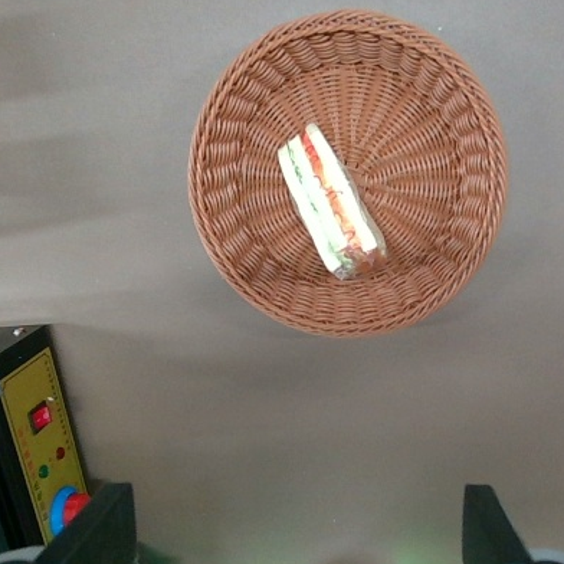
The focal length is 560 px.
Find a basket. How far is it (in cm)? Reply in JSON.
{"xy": [440, 249], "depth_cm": 55.7}
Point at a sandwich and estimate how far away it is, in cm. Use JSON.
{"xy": [331, 202], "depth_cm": 48.3}
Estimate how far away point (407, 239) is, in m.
0.57
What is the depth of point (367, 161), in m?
0.55
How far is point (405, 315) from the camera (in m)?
0.55
